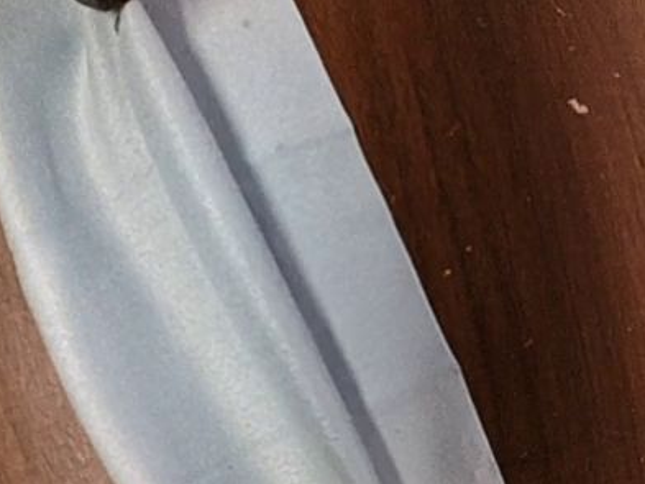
Question: Is the gap between the camera and the spot at (x=457, y=146) smaller than 20 centimeters?
Answer: Yep

Question: Determine the distance from the spot at (x=215, y=332) to the spot at (x=425, y=168).
Answer: 4.9 centimeters

Question: If I'm looking through this camera, how far away is the spot at (x=356, y=255)?
Answer: 10.0 centimeters

Question: What is the Euclidean distance between the spot at (x=28, y=76) and the spot at (x=356, y=255)?
Answer: 7.2 centimeters

Question: In three-dimensional space, how far apart are the spot at (x=150, y=105) and the spot at (x=457, y=146)?
Answer: 5.8 centimeters

Question: What depth would a depth sensor at the camera report for the spot at (x=122, y=458)?
Answer: 8.7 centimeters

Question: What's the depth of the spot at (x=425, y=168) in this frame?
Answer: 10.4 centimeters

Question: How far does the camera sit from the spot at (x=28, y=76)?
Answer: 9.4 centimeters

